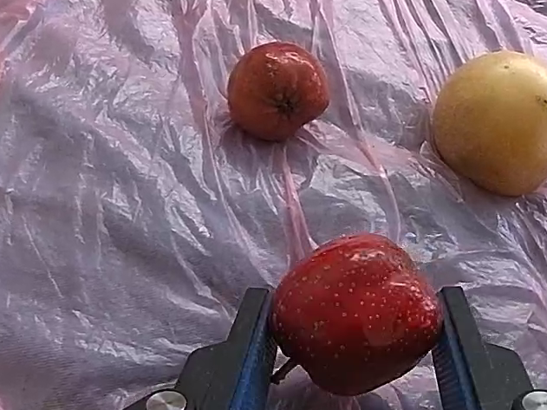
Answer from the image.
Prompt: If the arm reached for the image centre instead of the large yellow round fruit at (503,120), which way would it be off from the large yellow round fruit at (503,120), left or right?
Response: left

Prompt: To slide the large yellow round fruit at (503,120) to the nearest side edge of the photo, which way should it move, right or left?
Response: right

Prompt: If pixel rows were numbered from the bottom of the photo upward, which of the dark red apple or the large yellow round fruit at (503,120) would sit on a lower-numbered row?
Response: the dark red apple

